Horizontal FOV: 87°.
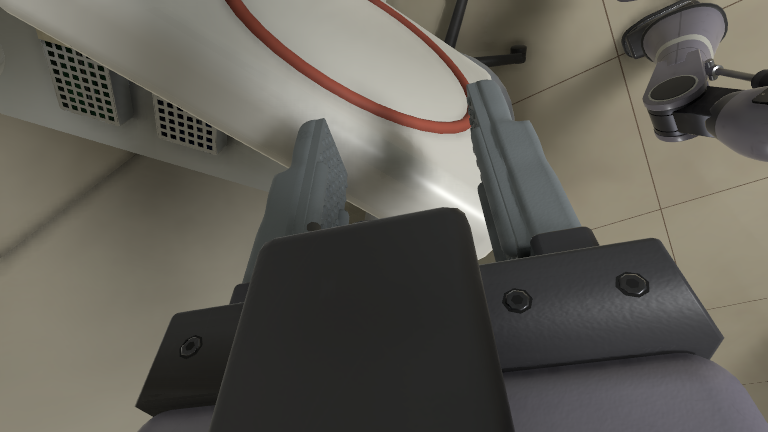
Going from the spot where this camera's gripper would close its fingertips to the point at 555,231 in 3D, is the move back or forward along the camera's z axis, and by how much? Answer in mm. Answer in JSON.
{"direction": "back", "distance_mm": 69}

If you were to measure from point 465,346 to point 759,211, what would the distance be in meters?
1.913

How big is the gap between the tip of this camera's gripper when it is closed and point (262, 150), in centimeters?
7.3

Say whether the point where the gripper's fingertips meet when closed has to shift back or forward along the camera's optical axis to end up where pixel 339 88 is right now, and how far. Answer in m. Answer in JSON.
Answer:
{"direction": "forward", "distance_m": 0.033}

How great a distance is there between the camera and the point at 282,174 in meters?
0.129

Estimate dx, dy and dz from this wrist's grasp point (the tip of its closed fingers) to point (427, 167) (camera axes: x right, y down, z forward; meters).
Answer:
(0.014, 0.009, 0.036)

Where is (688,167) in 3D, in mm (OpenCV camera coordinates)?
(1030, -164, 1376)

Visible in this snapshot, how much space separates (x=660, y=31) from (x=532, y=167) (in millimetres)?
1212

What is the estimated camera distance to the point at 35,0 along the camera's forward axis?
16.2 centimetres

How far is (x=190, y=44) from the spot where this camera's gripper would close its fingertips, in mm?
95

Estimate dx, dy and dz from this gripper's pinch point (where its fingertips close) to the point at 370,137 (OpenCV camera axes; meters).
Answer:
(-0.013, -0.004, 0.028)

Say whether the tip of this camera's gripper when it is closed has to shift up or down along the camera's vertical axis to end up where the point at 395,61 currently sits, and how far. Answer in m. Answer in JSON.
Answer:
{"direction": "up", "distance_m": 0.066}

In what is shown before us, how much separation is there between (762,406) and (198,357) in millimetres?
2958

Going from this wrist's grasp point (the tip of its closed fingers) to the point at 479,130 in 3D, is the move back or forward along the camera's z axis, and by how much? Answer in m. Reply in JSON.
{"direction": "back", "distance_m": 0.035}

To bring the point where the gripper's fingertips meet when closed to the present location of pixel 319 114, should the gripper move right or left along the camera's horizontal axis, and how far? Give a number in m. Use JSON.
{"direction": "left", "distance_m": 0.035}

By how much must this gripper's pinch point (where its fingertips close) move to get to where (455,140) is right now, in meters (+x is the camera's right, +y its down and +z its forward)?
(0.033, -0.010, 0.070)

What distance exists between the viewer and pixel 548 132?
1.380 metres

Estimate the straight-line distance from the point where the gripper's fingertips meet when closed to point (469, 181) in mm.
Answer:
59

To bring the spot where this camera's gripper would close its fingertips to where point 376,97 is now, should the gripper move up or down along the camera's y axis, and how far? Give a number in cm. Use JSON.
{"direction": "up", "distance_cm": 2.9}

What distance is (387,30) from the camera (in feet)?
0.957
